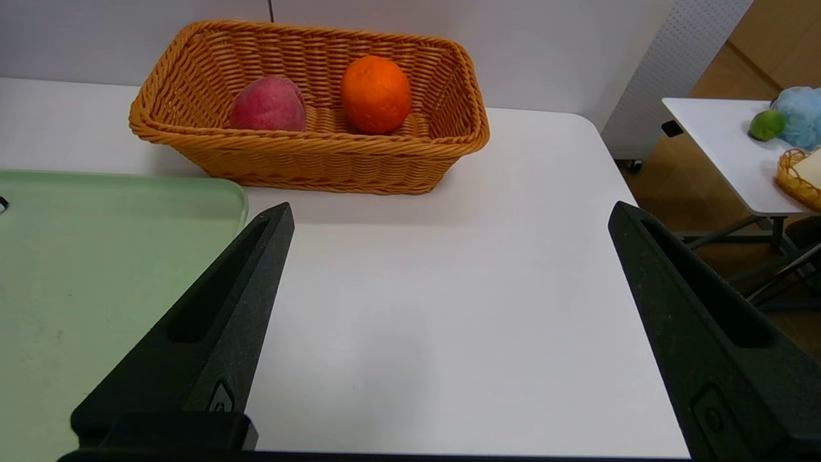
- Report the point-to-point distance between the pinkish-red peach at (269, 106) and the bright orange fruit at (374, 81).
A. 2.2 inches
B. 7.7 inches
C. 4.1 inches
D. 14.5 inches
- C.
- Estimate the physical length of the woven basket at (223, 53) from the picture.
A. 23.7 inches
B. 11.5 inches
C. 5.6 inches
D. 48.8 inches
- B.
